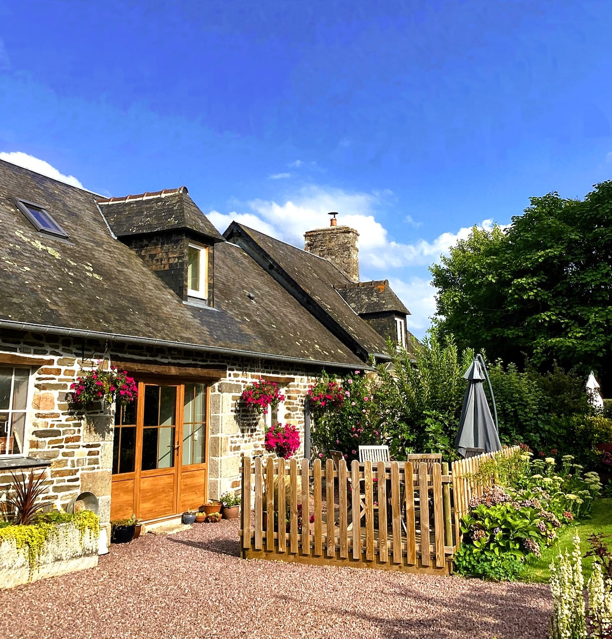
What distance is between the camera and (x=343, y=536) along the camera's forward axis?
6262mm

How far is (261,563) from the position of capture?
20.9ft

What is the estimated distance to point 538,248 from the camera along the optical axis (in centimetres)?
1953

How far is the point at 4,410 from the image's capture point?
6.69m

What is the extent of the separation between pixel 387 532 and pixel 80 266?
611 cm

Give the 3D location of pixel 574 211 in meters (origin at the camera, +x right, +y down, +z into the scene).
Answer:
(9.18, -3.71, 19.42)

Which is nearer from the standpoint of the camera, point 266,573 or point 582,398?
point 266,573

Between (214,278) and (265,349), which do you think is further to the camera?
(214,278)

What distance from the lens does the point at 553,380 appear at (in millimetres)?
13086

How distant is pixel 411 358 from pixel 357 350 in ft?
13.0

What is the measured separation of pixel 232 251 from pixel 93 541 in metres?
10.8

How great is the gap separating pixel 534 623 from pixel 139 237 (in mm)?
9415

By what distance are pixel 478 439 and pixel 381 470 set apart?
3.32 meters

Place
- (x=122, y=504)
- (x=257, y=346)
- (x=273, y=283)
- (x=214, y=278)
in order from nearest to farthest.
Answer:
(x=122, y=504) < (x=257, y=346) < (x=214, y=278) < (x=273, y=283)

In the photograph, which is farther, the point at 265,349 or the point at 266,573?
the point at 265,349

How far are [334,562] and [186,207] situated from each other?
25.2ft

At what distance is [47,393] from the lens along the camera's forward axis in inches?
277

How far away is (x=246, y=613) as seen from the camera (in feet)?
15.9

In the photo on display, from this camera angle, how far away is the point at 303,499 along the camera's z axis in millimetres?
6457

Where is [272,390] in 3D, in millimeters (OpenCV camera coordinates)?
(-634, 1329, 10609)

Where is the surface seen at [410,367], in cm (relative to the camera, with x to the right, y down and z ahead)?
(213, 98, 1155)

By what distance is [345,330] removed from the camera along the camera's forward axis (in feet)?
49.6

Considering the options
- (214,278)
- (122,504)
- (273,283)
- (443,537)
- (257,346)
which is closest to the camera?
(443,537)
